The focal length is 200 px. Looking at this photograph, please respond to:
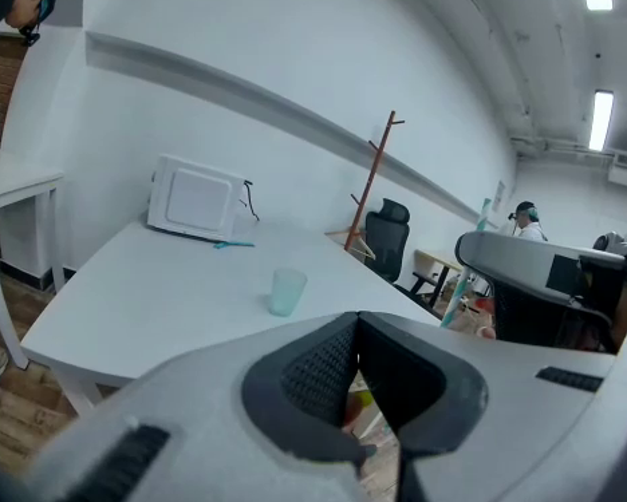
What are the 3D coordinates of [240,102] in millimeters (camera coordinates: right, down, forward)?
(-465, -833, 979)

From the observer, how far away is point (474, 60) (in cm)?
114.0

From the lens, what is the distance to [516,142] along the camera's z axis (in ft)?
6.58

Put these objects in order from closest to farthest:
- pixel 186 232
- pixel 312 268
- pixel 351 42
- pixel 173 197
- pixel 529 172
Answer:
1. pixel 173 197
2. pixel 186 232
3. pixel 312 268
4. pixel 351 42
5. pixel 529 172

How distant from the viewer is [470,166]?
1772mm

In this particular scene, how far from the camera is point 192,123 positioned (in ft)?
3.10

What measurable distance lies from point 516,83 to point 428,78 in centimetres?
126.5

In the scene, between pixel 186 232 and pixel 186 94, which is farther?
pixel 186 94

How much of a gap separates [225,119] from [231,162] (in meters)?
0.25

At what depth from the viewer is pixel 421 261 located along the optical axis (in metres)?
2.16

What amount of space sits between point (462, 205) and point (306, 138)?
2058 millimetres

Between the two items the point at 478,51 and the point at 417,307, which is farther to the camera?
the point at 478,51

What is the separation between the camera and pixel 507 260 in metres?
0.08

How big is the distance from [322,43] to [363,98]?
0.45m

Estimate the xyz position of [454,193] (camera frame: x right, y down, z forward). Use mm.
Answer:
(1531, -594, 1793)

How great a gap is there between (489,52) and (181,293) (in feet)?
9.64

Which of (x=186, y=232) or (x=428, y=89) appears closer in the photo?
(x=186, y=232)

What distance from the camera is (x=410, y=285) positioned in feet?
7.36

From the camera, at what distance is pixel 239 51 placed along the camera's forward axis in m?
0.74

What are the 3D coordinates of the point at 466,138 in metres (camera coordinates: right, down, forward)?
(1.663, -1.208, 1.583)

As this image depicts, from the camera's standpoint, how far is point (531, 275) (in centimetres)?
7.0

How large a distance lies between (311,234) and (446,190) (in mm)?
1541

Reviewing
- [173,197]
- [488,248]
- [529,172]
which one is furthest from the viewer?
[529,172]
